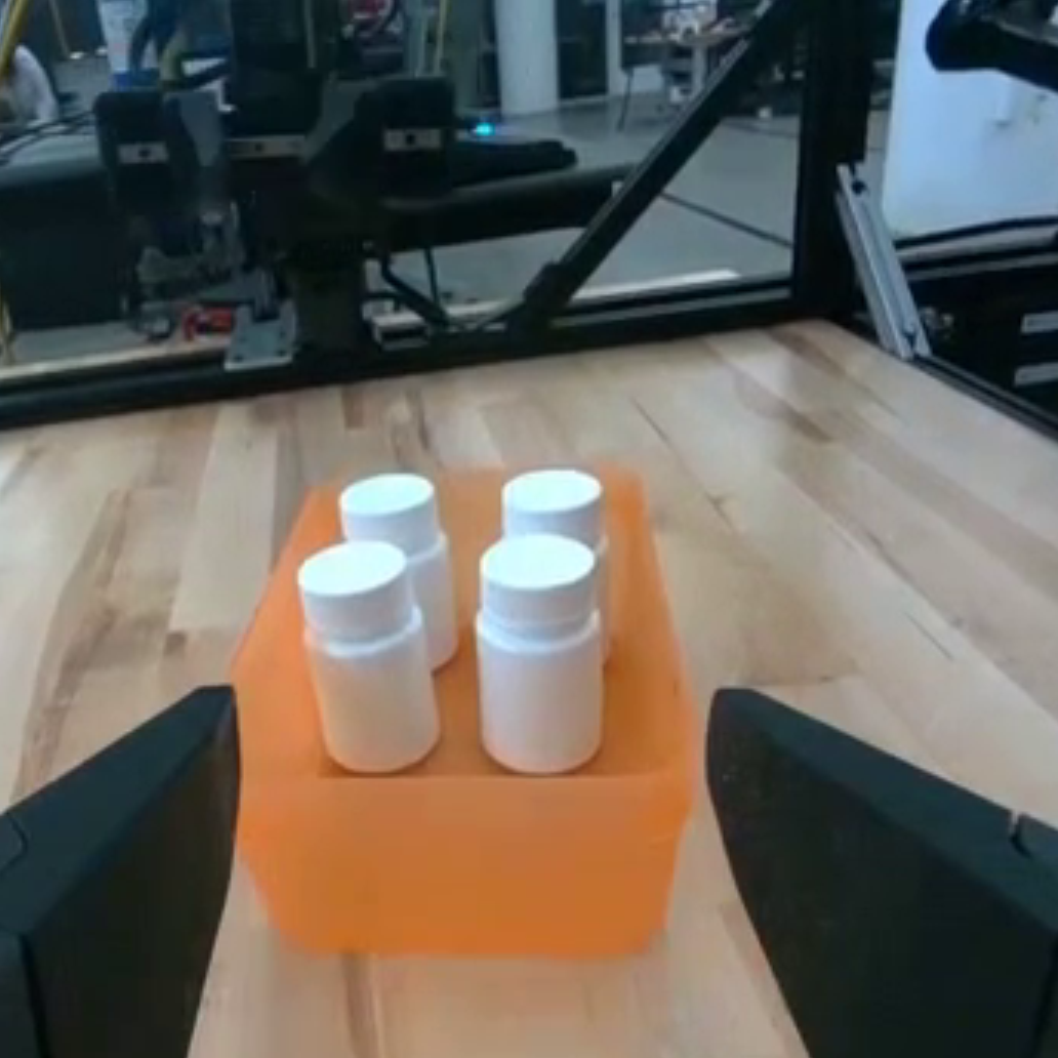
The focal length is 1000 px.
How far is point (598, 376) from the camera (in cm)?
65.8
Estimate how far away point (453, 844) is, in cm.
24.9
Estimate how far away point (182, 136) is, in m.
0.52
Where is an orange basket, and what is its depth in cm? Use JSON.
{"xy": [450, 856], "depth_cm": 25.2}
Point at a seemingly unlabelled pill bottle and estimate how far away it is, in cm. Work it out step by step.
Pixel: (361, 610)
Opposite edges: (309, 667), (424, 647)
Span in pixels = sqrt((424 - 309)^2 + (667 - 647)^2) = 117 px
True span ≈ 3.8 cm
Depth = focal length * true span / span in pixels = 1000 * 3.8 / 117 = 32.5 cm
